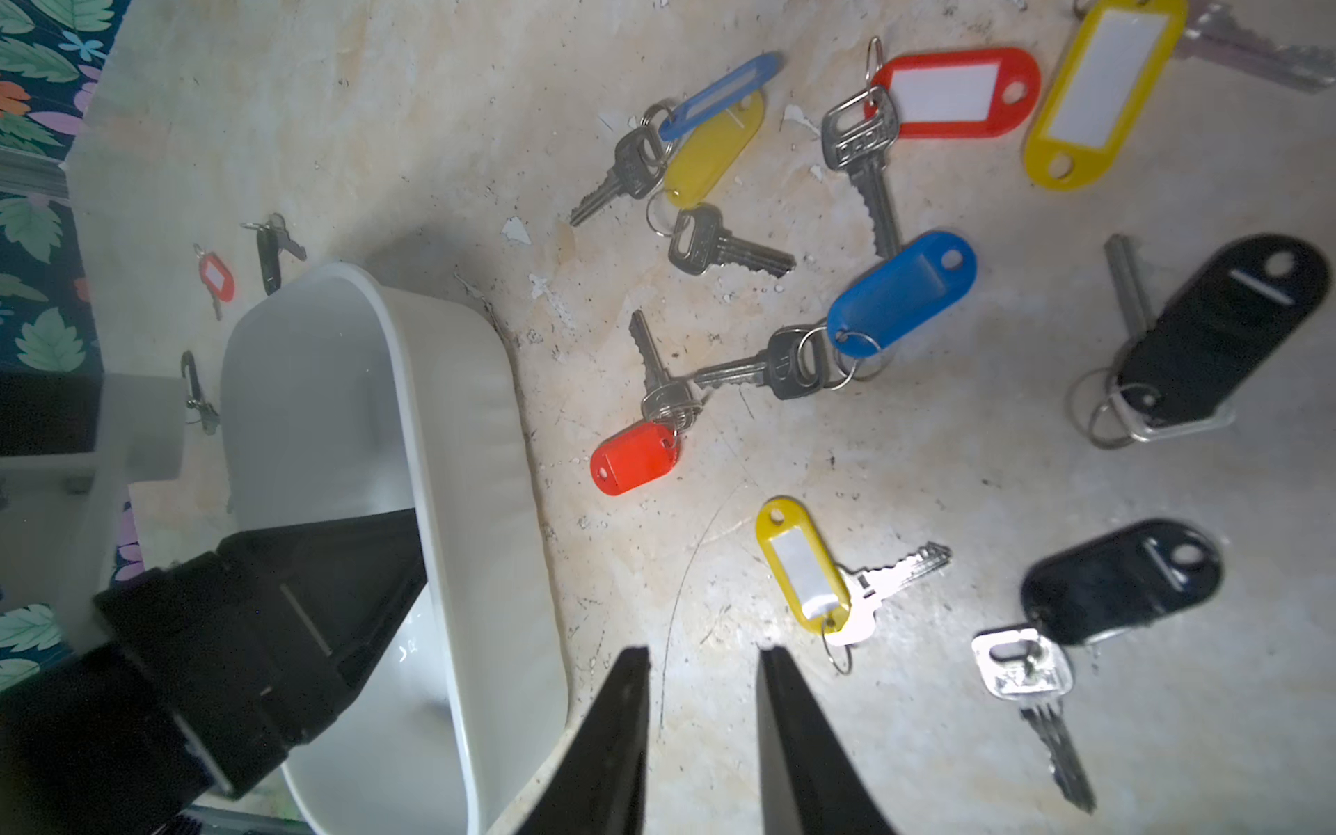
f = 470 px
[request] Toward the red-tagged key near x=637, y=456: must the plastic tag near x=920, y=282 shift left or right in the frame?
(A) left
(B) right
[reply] A
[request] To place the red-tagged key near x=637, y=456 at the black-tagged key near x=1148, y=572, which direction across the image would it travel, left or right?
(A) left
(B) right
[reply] B
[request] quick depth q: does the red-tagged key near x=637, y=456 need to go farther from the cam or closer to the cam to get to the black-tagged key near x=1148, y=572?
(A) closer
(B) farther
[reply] A
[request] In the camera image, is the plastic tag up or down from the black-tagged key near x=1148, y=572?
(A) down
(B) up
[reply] B
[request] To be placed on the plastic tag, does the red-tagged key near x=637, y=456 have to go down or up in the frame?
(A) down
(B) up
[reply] B
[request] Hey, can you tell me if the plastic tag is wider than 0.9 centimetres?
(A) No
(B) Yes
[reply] B
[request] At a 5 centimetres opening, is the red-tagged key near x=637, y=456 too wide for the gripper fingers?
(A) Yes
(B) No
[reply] B
